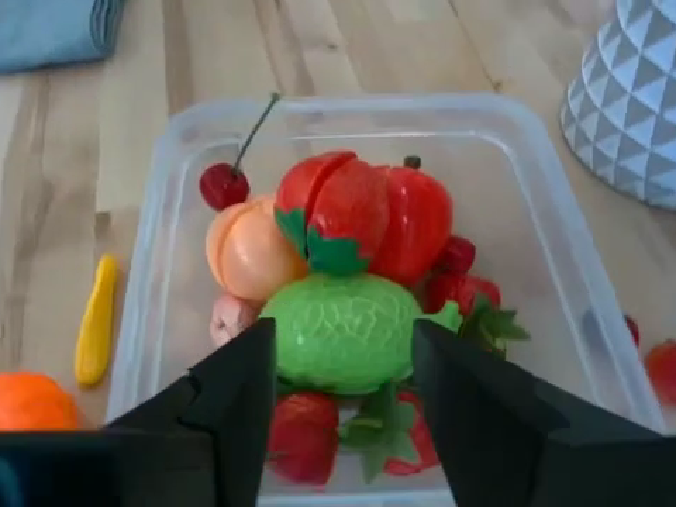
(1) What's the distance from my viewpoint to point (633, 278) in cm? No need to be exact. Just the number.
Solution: 25
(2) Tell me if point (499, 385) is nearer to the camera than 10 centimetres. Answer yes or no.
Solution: yes
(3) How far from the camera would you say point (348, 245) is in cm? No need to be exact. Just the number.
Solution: 17
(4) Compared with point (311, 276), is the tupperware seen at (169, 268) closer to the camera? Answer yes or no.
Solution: no
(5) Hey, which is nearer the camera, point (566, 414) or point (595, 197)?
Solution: point (566, 414)
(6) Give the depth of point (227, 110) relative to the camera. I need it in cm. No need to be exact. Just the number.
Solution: 30
